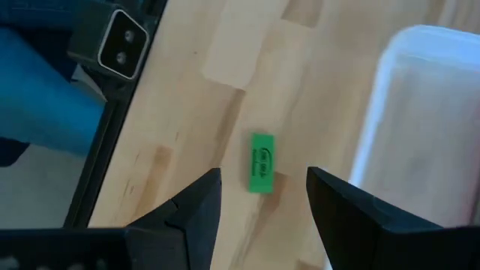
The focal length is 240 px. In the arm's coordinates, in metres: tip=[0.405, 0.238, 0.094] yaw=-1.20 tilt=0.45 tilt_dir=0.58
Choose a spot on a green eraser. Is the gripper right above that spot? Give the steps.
Green eraser: pixel (262, 169)
Spot straight below the gripper: (267, 168)
Error right in the picture ≈ -0.004 m
Error up in the picture ≈ -0.002 m
Picture right, in the arm's axes = (cos(yaw), sin(yaw)) = (cos(-1.20), sin(-1.20)) = (0.362, -0.932)
Picture up, in the arm's axes = (-sin(yaw), cos(yaw)) = (0.932, 0.362)
Move = error right × picture right + error up × picture up = -0.004 × (0.362, -0.932) + (-0.002) × (0.932, 0.362) = (-0.003, 0.003) m
New position = tip + move = (0.405, 0.238) + (-0.003, 0.003) = (0.402, 0.241) m
Distance to move = √((-0.003)² + 0.003²) = 0.004 m
Lined up (within 0.02 m)? 0.004 < 0.02, so yes
